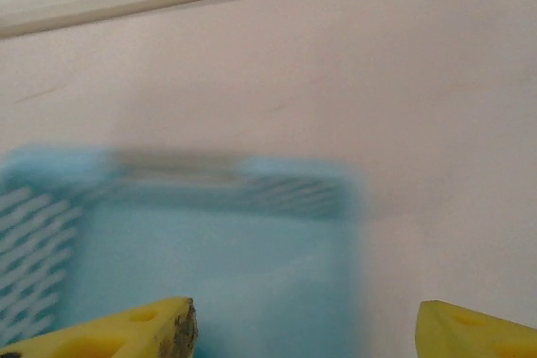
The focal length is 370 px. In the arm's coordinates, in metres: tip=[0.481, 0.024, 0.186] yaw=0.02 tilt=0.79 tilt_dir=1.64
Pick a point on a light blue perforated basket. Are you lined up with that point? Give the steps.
Light blue perforated basket: at (108, 231)
Where the gripper would land if lowered vertically: (317, 311)
Gap right in the image ≈ -0.157 m
Gap up in the image ≈ 0.056 m
Image right, in the arm's axes = (cos(yaw), sin(yaw)) = (cos(0.02), sin(0.02)) = (1.000, 0.020)
Image up, in the arm's axes = (-sin(yaw), cos(yaw)) = (-0.020, 1.000)
Move = gap right × image right + gap up × image up = -0.157 × (1.000, 0.020) + 0.056 × (-0.020, 1.000) = (-0.158, 0.053) m
New position = tip + move = (0.481, 0.024) + (-0.158, 0.053) = (0.323, 0.077) m
Distance to move = √((-0.158)² + 0.053²) = 0.167 m
Lined up (within 0.02 m)? 0.167 ≥ 0.02, so no
